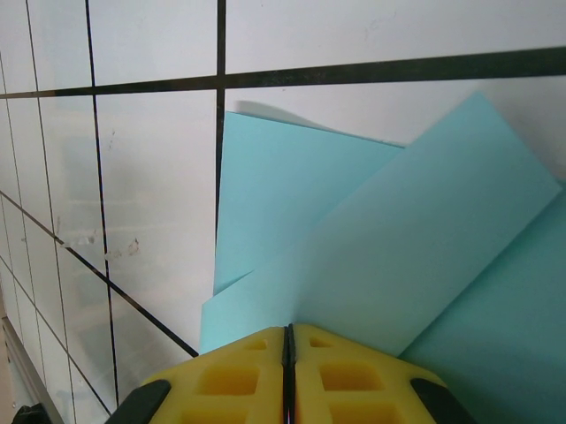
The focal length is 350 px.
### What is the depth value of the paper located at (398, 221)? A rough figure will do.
~70 mm

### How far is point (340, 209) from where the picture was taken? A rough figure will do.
~79 mm

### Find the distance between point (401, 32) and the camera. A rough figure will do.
~64 mm

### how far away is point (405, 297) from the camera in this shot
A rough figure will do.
~72 mm

